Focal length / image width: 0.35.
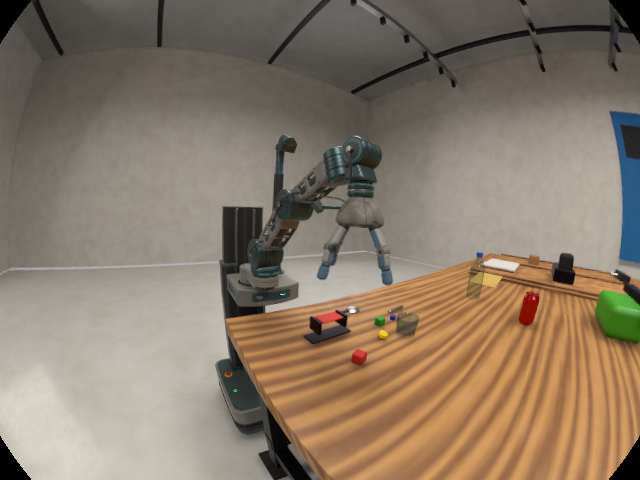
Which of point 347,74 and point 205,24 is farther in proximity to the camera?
point 347,74

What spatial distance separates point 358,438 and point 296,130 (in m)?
6.592

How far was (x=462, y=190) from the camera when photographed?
188.39 inches

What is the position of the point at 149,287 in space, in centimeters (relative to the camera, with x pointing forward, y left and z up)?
(286.7, 274.6, -76.5)

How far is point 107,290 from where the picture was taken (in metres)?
2.380

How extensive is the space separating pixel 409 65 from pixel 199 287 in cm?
667.2

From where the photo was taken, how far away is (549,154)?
9.093 feet

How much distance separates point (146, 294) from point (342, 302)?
3.199m

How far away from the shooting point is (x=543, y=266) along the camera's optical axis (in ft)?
4.623

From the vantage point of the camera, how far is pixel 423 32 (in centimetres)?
319.0

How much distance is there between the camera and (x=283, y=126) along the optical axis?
5623 mm

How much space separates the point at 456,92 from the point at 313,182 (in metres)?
6.591

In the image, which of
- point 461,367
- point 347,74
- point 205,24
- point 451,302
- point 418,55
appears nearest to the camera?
point 461,367

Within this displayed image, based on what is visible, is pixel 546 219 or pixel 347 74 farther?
pixel 347 74

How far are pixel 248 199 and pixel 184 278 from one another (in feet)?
8.518

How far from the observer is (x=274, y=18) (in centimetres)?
317.4

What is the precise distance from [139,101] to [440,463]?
6554mm

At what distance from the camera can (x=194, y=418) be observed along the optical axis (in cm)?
90.7

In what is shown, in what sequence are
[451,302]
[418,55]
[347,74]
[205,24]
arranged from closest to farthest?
[451,302]
[205,24]
[418,55]
[347,74]

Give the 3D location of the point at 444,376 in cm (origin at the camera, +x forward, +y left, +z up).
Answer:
(40.1, -28.8, -31.5)

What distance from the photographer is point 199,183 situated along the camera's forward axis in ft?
15.264

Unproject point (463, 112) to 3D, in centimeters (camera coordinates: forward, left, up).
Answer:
(440.6, -374.0, 332.3)

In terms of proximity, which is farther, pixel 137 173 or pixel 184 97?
pixel 184 97
